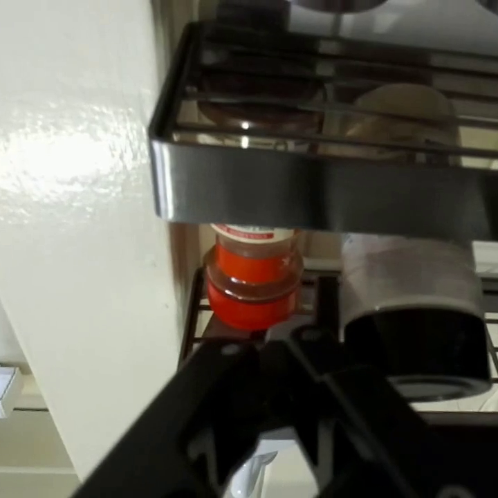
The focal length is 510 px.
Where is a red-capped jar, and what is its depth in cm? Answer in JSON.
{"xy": [252, 277], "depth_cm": 21.2}
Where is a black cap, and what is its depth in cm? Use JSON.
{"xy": [418, 348], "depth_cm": 13.7}
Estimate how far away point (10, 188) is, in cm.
20.3
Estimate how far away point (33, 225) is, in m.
0.217
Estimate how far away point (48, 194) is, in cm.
20.6
